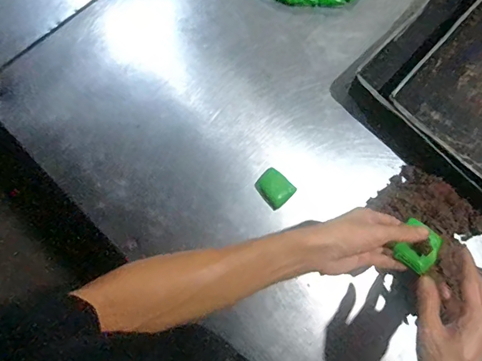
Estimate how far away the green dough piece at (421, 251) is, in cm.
47.9
